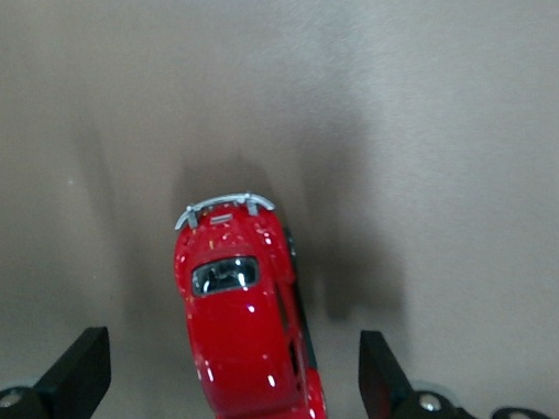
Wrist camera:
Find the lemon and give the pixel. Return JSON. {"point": null}
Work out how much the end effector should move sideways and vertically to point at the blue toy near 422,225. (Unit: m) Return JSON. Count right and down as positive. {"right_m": null, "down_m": null}
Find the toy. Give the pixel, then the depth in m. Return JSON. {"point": [243, 328], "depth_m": 0.135}
